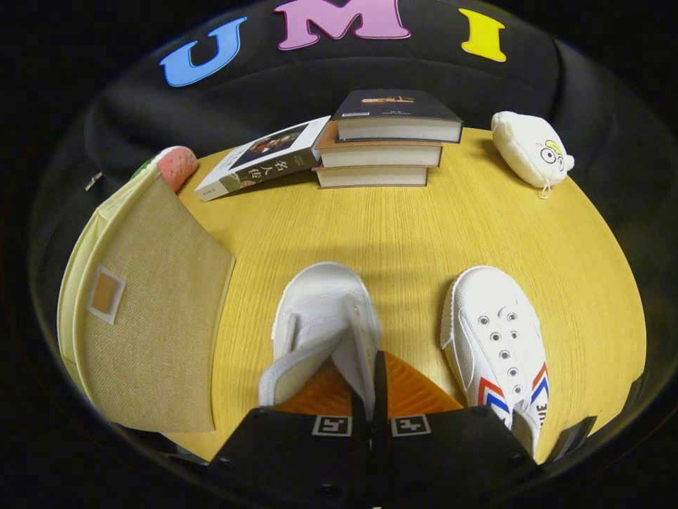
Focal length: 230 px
Does the spot at pixel column 411, row 430 sit beyond the 4 cm mark from the camera?
a: Yes b: No
=> a
Check if the spot at pixel column 488, row 173 is closer to camera than the spot at pixel column 542, row 297.
a: Yes b: No
=> b
Distance of the spot at pixel column 405, row 186 from camera < 40 cm?
a: No b: Yes
=> b
So how far away from us is the spot at pixel column 232, row 261 in this picture?
a: 18.1 cm b: 28.6 cm
=> b
What distance separates the spot at pixel column 465, row 276 from the camera?
a: 36.4 cm b: 18.3 cm
=> b
If you measured straight from the spot at pixel column 232, row 261 to the spot at pixel column 488, row 173 with a ruler, what would you get?
a: 44.4 cm b: 91.7 cm
=> a
